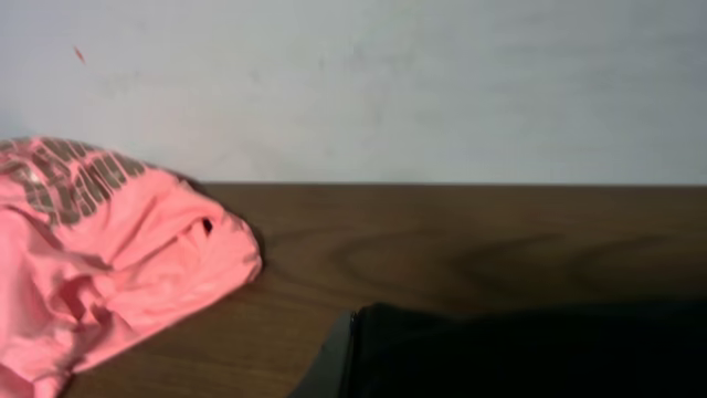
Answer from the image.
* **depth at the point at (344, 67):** 314 mm
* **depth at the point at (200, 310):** 316 mm
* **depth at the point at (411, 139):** 355 mm
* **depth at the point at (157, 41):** 324 mm
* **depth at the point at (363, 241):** 348 mm
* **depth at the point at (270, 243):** 361 mm
